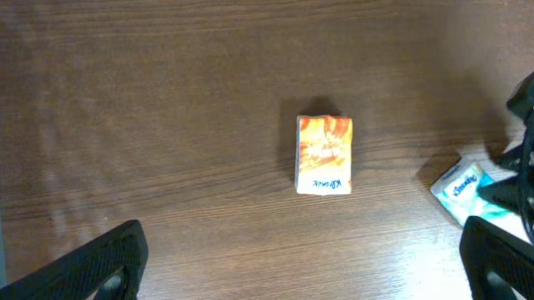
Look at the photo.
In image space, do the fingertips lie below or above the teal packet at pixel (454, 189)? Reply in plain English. In the photo, the fingertips are below the teal packet at pixel (454, 189).
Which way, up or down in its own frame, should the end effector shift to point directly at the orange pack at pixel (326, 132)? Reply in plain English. To aim directly at the orange pack at pixel (326, 132), the end effector must shift, in its own frame, down.
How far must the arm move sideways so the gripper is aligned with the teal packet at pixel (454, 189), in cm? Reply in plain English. The lateral move that lines the hand up with the teal packet at pixel (454, 189) is 15.3cm right.
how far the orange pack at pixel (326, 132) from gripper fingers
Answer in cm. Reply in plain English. The gap between the jaw tips and the orange pack at pixel (326, 132) is about 21.4cm.
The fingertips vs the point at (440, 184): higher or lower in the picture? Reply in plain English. The fingertips are lower in the picture.
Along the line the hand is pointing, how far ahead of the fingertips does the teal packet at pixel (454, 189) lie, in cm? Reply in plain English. Projected onto the approach axis, the distance from the fingertips to the teal packet at pixel (454, 189) comes to 19.7cm.
